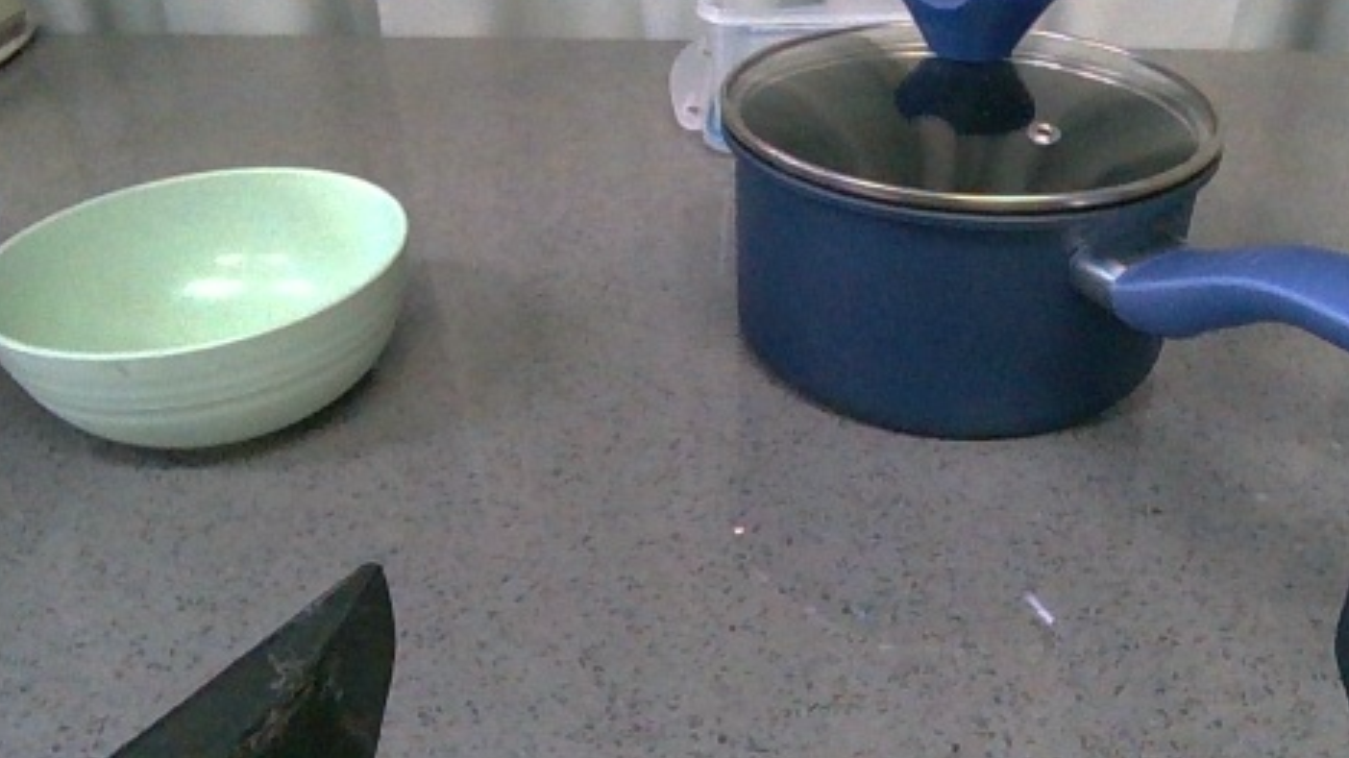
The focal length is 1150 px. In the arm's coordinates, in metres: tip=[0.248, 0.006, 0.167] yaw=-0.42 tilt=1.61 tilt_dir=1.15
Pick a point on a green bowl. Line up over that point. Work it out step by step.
Green bowl: pixel (191, 301)
Spot straight below the gripper: below the image
Offset right in the image ≈ -0.224 m
Offset up in the image ≈ 0.312 m
Image right, in the arm's axes = (cos(yaw), sin(yaw)) = (cos(-0.42), sin(-0.42)) = (0.913, -0.408)
Image up, in the arm's axes = (-sin(yaw), cos(yaw)) = (0.408, 0.913)
Move = offset right × image right + offset up × image up = -0.224 × (0.913, -0.408) + 0.312 × (0.408, 0.913) = (-0.077, 0.376) m
Target = tip + move = (0.248, 0.006) + (-0.077, 0.376) = (0.171, 0.382) m
Distance to move = √((-0.077)² + 0.376²) = 0.384 m
Lined up already (within 0.02 m)? 0.384 ≥ 0.02, so no
